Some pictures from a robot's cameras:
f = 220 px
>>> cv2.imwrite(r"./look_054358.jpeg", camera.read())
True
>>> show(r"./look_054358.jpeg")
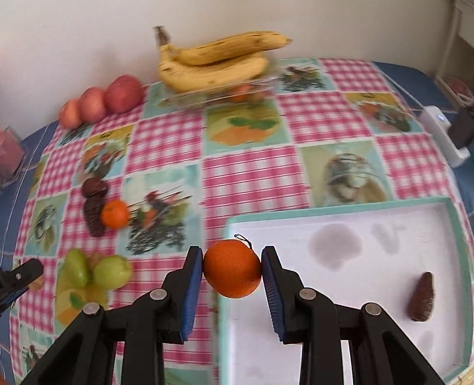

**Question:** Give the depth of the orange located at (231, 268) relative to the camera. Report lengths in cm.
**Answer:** ~11.4 cm.

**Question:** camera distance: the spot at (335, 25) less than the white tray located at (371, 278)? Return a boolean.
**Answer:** False

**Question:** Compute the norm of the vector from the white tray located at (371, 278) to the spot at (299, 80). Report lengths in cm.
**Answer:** ~34.5 cm.

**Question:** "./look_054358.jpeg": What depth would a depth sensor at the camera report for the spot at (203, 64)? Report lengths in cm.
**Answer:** ~31.1 cm.

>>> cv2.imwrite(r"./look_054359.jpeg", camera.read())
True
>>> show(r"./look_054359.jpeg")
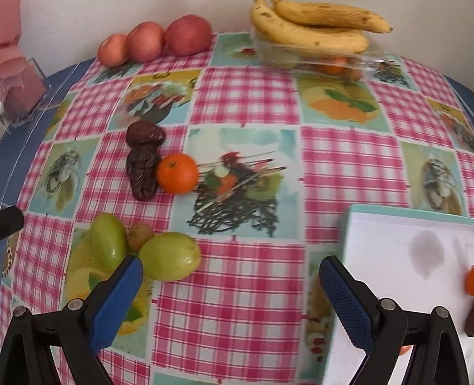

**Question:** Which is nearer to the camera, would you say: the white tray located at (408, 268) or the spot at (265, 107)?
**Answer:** The white tray located at (408, 268).

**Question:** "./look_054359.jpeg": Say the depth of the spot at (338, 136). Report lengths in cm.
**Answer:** ~21.9 cm.

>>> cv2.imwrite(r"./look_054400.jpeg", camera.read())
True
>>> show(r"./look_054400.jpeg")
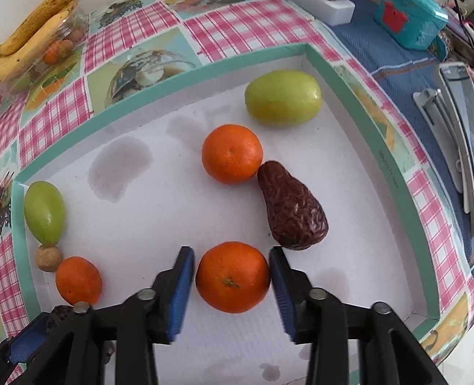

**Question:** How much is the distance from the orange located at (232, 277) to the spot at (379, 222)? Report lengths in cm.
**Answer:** ~10.9 cm.

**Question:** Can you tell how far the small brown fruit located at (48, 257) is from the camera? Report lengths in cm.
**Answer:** ~12.1 cm.

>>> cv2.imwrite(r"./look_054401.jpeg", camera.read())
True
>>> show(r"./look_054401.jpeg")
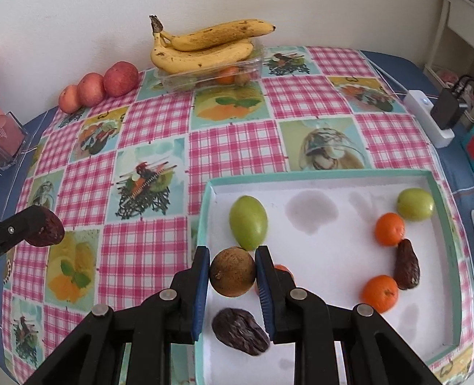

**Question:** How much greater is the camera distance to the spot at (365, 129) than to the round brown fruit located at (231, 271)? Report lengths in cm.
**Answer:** ~16.9 cm.

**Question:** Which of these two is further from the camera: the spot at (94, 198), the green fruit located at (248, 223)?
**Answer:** The spot at (94, 198).

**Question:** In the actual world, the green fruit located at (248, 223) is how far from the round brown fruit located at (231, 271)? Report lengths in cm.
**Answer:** ~9.8 cm.

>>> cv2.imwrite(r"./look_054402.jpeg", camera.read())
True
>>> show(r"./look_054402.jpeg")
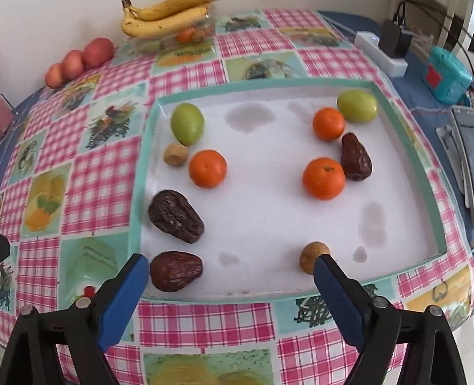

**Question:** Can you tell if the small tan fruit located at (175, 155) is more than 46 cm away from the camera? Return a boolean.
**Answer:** False

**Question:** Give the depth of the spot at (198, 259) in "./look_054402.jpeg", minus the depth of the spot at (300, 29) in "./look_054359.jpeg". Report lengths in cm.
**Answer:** -3.6 cm.

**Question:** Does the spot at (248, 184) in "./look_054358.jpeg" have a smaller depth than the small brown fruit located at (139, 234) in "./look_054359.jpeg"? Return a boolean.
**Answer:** False

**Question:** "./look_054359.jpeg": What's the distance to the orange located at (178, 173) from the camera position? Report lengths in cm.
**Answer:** ~18.7 cm.

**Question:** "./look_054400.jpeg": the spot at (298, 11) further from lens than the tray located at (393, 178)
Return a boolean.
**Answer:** True

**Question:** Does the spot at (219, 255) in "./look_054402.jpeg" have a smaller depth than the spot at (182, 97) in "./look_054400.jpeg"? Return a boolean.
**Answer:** False

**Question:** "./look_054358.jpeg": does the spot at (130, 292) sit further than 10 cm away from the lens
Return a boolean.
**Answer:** True

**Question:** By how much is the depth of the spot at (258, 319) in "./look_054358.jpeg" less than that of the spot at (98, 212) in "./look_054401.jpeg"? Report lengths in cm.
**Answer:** 7.8 cm.

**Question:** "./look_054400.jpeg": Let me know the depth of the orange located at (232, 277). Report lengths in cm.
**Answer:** ~10.0 cm.

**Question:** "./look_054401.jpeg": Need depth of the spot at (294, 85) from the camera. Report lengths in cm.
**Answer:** ~34.0 cm.

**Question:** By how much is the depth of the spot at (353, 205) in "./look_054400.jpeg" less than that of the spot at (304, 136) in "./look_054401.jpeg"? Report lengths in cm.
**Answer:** 14.6 cm.

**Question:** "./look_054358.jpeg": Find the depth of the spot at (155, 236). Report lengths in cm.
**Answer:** ~25.3 cm.

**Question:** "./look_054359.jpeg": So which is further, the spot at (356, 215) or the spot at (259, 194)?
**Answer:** The spot at (259, 194).

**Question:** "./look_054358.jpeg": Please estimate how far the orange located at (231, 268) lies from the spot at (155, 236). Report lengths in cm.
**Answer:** ~17.0 cm.

